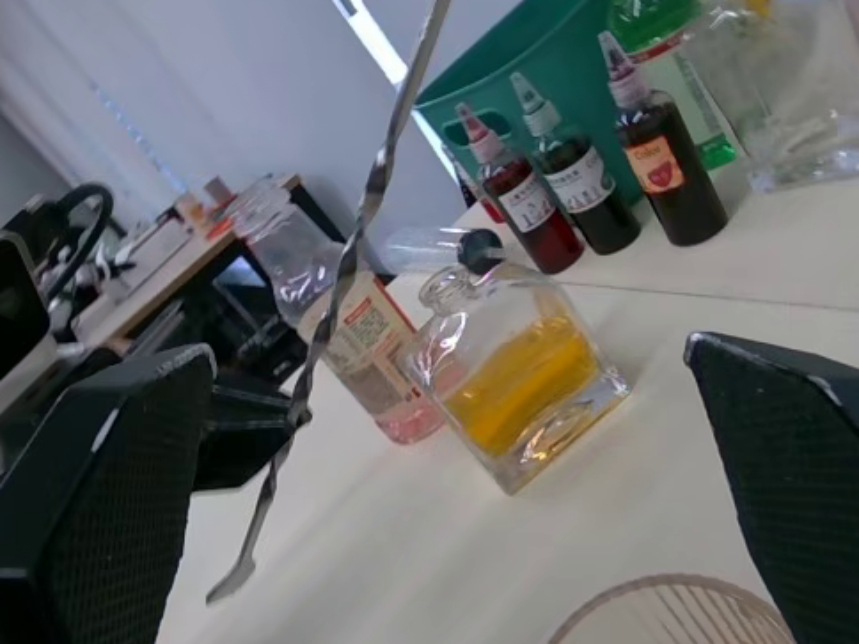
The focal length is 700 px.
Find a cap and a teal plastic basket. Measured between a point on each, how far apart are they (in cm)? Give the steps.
Cap: pixel (543, 117), depth ≈ 47.7 cm
Teal plastic basket: pixel (547, 43), depth ≈ 48.4 cm
Gap in the image plane ≈ 5.4 cm
Depth gap = 48.4 - 47.7 = 0.7 cm
Total distance = sqrt(gap in the image plane^2 + depth gap^2) = sqrt(5.4^2 + 0.7^2) = 5.4 cm
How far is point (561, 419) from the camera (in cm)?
37.3
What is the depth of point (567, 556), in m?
0.318
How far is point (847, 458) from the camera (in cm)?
6.8
